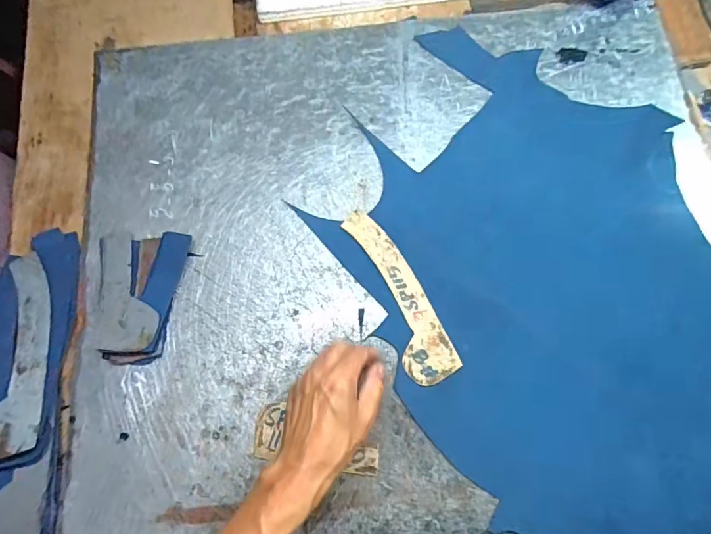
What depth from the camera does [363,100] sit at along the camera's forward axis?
0.557 meters

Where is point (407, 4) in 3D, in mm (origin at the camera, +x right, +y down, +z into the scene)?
(71, -360, 595)

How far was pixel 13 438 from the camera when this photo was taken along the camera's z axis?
0.420 metres

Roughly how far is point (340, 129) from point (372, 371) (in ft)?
0.998

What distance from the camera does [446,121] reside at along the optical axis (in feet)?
1.790

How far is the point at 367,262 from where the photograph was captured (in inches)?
19.57

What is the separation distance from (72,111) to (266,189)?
0.277m

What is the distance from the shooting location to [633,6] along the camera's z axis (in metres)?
0.584

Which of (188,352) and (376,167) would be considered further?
(376,167)

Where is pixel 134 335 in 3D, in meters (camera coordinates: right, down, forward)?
(-0.237, 0.074, 0.464)

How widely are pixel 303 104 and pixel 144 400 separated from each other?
1.305ft

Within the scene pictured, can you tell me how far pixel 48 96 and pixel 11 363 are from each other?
34.4cm

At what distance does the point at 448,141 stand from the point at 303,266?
0.237 m

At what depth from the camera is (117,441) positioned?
1.483 feet

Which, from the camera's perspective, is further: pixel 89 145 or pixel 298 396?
pixel 89 145

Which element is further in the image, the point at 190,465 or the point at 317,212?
the point at 317,212

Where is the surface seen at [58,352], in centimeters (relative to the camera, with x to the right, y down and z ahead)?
(-32.1, 9.2, 46.8)

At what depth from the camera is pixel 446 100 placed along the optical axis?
1.819ft

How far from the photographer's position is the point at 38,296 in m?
0.476

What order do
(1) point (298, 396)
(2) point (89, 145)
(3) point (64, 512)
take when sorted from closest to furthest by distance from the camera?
(1) point (298, 396)
(3) point (64, 512)
(2) point (89, 145)

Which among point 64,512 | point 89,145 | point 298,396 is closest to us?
point 298,396

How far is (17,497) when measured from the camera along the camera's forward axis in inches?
16.86

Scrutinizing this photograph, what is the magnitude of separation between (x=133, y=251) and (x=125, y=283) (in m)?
0.040
